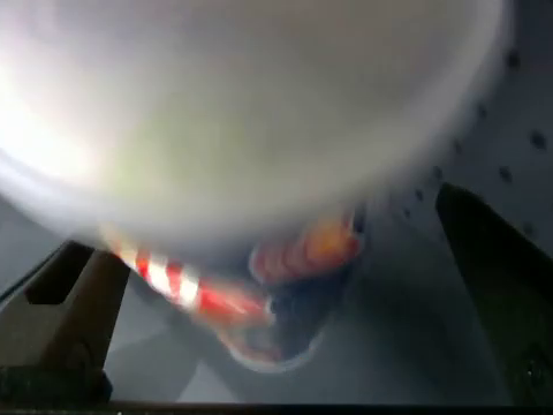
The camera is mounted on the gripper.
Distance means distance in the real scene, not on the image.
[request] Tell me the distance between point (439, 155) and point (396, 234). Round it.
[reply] approx. 7 centimetres
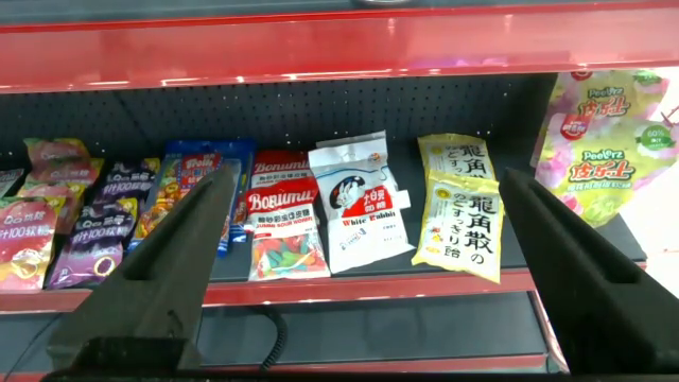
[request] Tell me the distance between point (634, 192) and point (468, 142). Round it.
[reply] approx. 26 centimetres
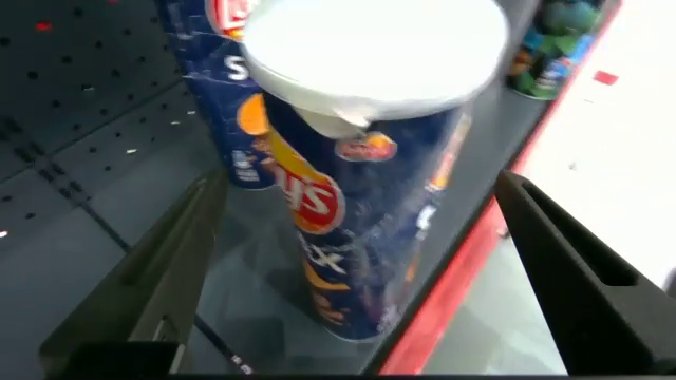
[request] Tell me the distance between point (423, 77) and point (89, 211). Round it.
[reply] approx. 33 centimetres
